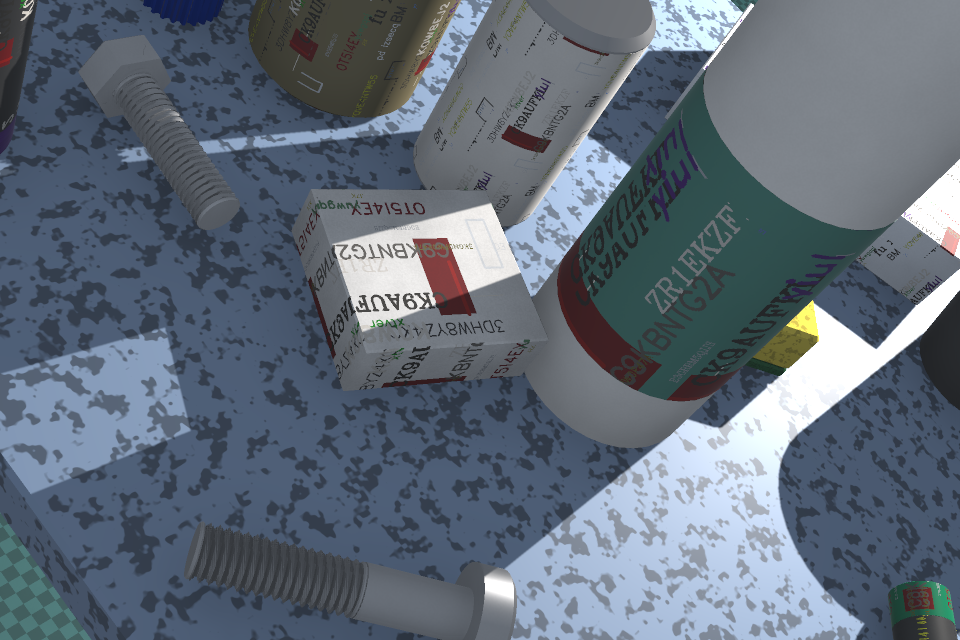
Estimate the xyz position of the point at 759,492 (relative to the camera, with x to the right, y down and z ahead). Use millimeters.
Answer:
(126, 78, 543)

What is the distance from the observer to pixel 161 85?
51.6 cm

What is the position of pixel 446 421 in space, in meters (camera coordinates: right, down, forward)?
(-0.014, 0.042, 0.493)

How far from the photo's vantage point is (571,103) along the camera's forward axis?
50.4 centimetres

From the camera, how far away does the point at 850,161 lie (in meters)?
0.389

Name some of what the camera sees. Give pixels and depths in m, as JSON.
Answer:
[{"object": "box", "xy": [415, 287], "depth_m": 0.488}]

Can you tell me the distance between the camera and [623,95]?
67.7cm

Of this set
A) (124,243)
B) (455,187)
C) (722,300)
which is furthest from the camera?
(455,187)

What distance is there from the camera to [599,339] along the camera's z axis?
48.4 centimetres

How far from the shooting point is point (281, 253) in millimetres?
508

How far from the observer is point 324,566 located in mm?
401

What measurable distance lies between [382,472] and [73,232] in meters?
0.153

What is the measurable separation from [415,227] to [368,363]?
0.233 ft

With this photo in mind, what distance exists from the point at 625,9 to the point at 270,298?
189 millimetres

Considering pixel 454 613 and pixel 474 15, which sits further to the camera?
pixel 474 15

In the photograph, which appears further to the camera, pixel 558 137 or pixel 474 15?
pixel 474 15

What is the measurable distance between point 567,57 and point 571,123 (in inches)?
1.49

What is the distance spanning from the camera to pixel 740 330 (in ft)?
1.504
